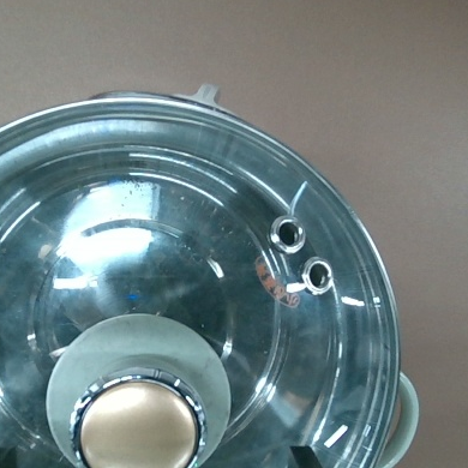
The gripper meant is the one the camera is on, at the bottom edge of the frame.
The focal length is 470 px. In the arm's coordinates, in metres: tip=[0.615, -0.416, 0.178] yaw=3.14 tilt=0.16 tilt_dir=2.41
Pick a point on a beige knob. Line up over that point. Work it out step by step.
Beige knob: at (139, 436)
Spot straight below the gripper: (153, 457)
Error right in the picture ≈ -0.005 m
Error up in the picture ≈ 0.014 m
Picture right, in the arm's axes = (cos(yaw), sin(yaw)) = (cos(3.14), sin(3.14)) = (-1.000, 0.002)
Picture up, in the arm's axes = (-sin(yaw), cos(yaw)) = (-0.002, -1.000)
Move = error right · picture right + error up · picture up = -0.005 · (-1.000, 0.002) + 0.014 · (-0.002, -1.000) = (0.005, -0.014) m
Target = tip + move = (0.615, -0.416) + (0.005, -0.014) = (0.620, -0.430) m
Length of the move = √(0.005² + (-0.014)²) = 0.015 m
Lined up before the move (within 0.02 m)? 0.015 < 0.02, so yes
